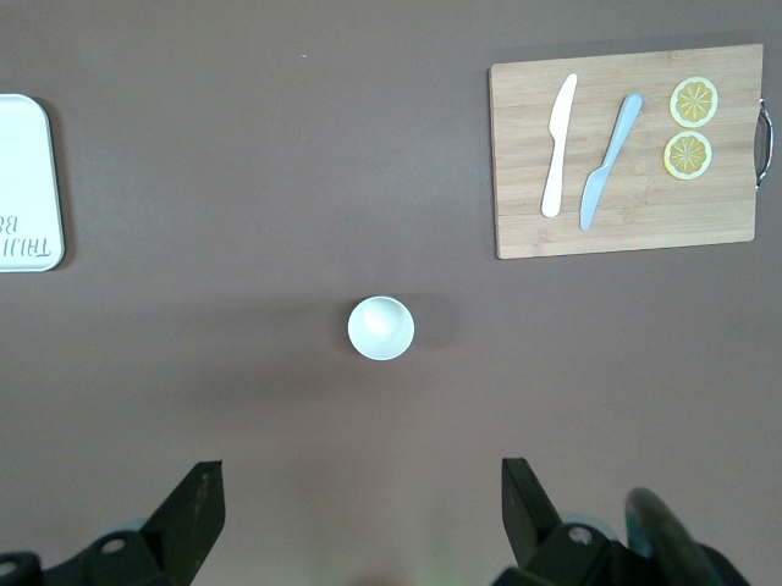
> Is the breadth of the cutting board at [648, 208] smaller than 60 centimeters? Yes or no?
Yes.
